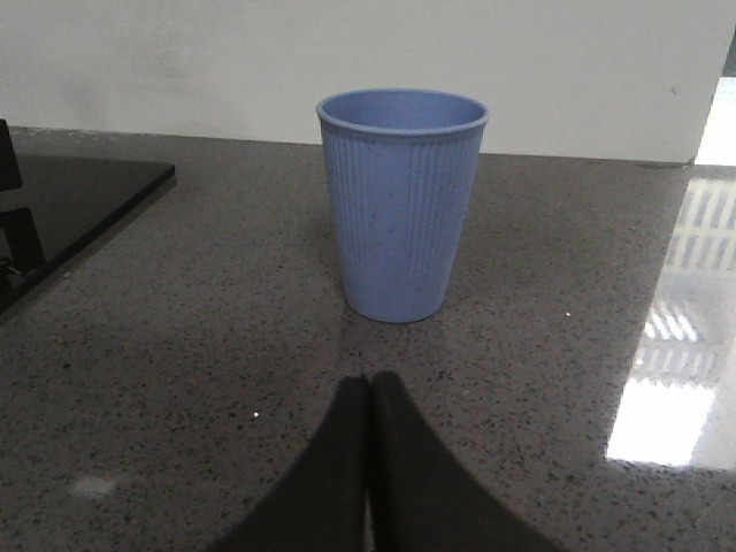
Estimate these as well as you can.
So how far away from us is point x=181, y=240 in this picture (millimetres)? 378 millimetres.
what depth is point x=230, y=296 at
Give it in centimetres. 31.8 centimetres.
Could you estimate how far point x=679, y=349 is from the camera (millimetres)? 285 millimetres.
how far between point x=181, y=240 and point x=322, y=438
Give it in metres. 0.317 metres.
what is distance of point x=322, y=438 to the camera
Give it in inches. 3.4 inches.
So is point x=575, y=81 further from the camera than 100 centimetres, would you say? No.
